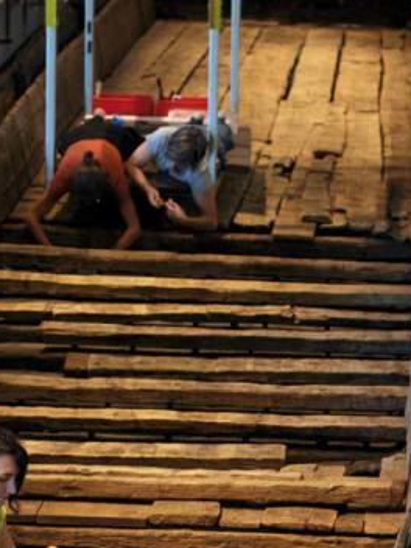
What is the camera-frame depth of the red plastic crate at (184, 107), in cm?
1257.0
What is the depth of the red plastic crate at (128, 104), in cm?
1234.4
